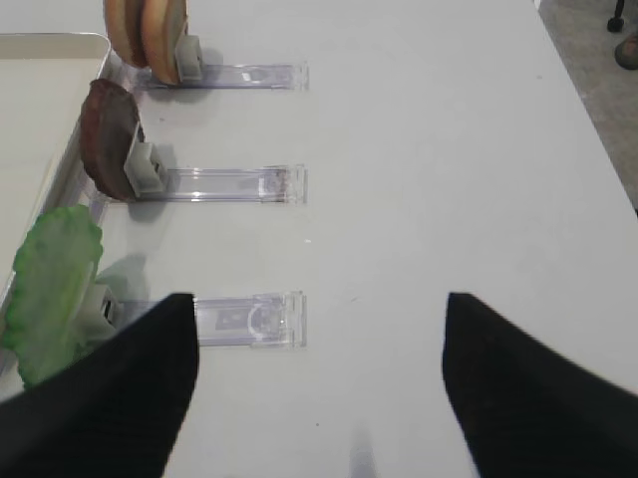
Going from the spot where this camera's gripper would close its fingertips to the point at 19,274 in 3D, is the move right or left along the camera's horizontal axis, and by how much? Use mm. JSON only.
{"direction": "left", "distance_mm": 139}

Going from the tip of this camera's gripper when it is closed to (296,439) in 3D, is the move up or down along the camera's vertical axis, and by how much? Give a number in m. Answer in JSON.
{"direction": "down", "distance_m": 0.097}

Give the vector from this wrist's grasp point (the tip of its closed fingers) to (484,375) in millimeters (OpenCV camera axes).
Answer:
(33, 5, -25)

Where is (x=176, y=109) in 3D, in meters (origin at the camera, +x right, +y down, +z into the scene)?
(-0.131, -0.104, 0.441)

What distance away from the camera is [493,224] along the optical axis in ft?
1.24

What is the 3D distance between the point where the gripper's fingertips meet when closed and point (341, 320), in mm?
201

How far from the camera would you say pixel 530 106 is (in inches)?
18.48

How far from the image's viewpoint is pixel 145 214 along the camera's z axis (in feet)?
1.20

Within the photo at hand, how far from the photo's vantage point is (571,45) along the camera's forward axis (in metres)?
1.79

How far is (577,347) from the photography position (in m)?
0.32

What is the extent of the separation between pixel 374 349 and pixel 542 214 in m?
0.18

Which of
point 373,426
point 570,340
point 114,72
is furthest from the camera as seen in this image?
point 114,72

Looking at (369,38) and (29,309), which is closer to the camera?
(29,309)

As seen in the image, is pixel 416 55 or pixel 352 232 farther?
pixel 416 55

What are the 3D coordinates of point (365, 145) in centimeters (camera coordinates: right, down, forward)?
(3.8, -6.9, 42.6)

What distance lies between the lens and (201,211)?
1.219ft

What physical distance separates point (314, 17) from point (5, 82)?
31.0cm

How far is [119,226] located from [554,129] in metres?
0.38

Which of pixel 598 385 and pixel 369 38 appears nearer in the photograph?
pixel 598 385

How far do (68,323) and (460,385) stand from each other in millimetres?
222

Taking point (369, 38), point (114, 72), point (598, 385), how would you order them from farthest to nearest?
point (369, 38) → point (114, 72) → point (598, 385)

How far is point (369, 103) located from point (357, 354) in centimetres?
25.1

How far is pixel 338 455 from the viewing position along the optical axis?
275 mm

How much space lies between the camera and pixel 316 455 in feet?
0.90

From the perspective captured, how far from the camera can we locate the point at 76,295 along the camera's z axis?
0.26 m

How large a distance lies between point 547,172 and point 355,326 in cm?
22.6

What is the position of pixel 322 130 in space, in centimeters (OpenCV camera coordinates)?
(0.1, -8.3, 43.5)
